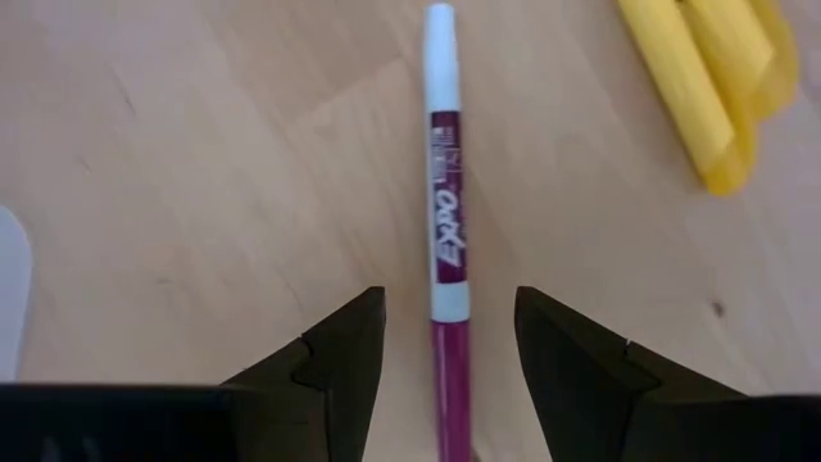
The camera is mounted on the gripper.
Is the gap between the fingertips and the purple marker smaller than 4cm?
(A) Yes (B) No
(A) Yes
